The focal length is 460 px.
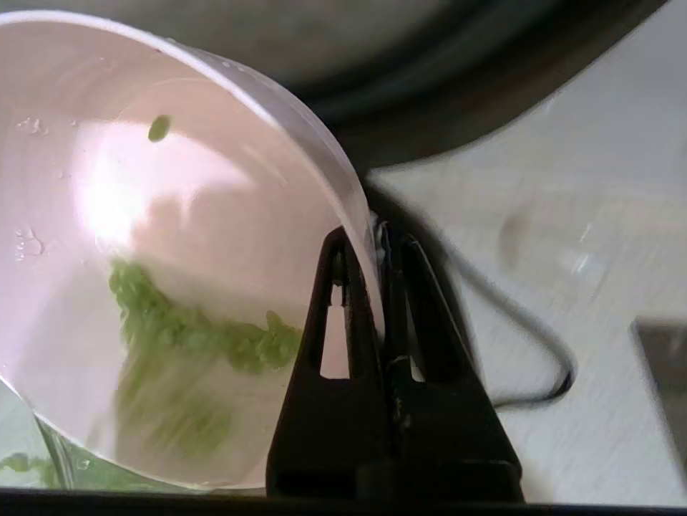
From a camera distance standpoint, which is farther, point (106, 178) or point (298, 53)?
point (298, 53)

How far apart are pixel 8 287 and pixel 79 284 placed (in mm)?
25

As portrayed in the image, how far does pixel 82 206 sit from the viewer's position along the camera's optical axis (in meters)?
0.190

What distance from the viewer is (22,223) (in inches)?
6.95

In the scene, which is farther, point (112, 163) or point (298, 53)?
point (298, 53)

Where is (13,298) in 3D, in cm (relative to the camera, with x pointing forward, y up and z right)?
(17.4, -1.6, -12.8)

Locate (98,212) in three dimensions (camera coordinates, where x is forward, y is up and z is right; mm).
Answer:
(192, 19, -105)

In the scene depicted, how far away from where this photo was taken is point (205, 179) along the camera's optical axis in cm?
17.8

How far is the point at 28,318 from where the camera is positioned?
6.92 inches

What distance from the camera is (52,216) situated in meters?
0.184

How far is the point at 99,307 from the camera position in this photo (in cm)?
19.4

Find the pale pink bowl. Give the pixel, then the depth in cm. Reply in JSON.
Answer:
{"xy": [103, 237], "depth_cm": 19.6}

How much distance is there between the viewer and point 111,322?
19.4cm

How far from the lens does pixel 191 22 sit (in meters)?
0.263

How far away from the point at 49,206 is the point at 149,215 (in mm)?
39

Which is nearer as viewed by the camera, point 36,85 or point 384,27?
point 36,85

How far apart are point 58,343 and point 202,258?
0.066 metres

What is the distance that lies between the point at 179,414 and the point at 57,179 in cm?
10.6
